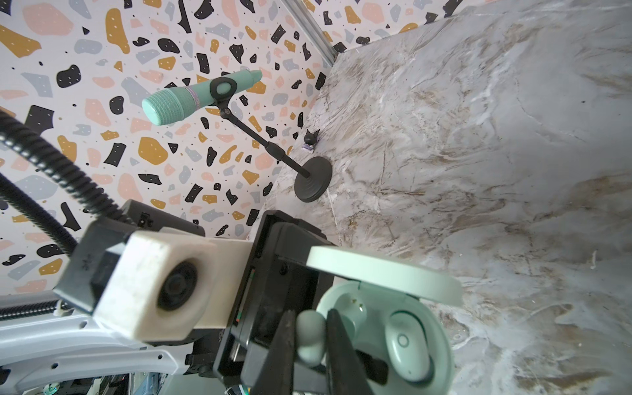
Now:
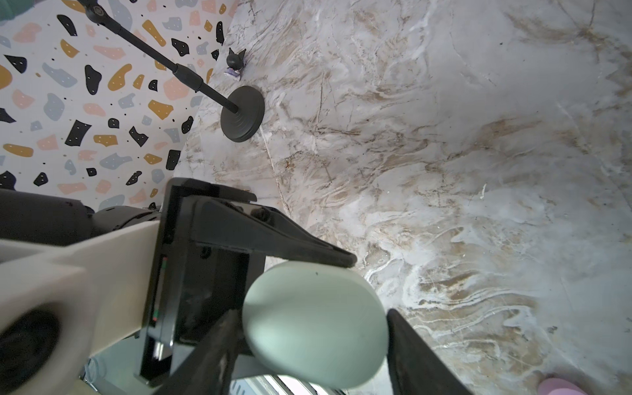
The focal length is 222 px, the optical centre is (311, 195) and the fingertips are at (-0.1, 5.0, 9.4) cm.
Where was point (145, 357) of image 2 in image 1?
[224, 354]
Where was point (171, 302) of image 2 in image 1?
[253, 305]
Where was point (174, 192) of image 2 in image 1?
[267, 219]
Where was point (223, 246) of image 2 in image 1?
[298, 262]
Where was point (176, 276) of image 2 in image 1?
[259, 284]
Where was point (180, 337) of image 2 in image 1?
[254, 338]
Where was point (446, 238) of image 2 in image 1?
[547, 317]
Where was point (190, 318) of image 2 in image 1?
[264, 324]
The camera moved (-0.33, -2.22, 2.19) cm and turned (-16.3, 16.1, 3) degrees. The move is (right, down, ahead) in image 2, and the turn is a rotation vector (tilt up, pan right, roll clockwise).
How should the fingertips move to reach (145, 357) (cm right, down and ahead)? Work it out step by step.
Same point in image 1: (224, 354)
Lens distortion: small
Without the rotation = (224, 354) rotated by (16.3, -16.1, -3) degrees = (170, 293)
Disparity in y = 293 - 357 = -64 px
Pixels from centre = 293 - 195 = 98 px
Depth = (focal length · move down - pixels from centre · move ahead) / disparity = (222 · (-2.22) - 98 · 2.19) / (-64) = (-492.84 - 214.62) / (-64) = -707.46 / (-64) = 11.1 cm
Right of the camera ≈ -8.3 cm
Down from the camera ≈ 7.6 cm
Offset = (right, down, depth) - fingertips = (-8.3, 7.6, 11.1) - (-0.1, 5.0, 9.4) = (-8.2, 2.6, 1.7) cm
Between the fingers? no
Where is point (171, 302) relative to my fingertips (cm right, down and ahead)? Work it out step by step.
Same point in image 1: (253, 305)
Lens distortion: small
Without the rotation = (253, 305) rotated by (16.3, -16.1, -3) degrees = (193, 246)
Disparity in y = 246 - 302 = -56 px
Pixels from centre = 246 - 195 = 51 px
Depth = (focal length · move down - pixels from centre · move ahead) / disparity = (222 · (-2.22) - 51 · 2.19) / (-56) = (-492.84 - 111.69) / (-56) = -604.53 / (-56) = 10.8 cm
Right of the camera ≈ -6.8 cm
Down from the camera ≈ 4.9 cm
Offset = (right, down, depth) - fingertips = (-6.8, 4.9, 10.8) - (-0.1, 5.0, 9.4) = (-6.7, -0.1, 1.4) cm
Between the fingers? no
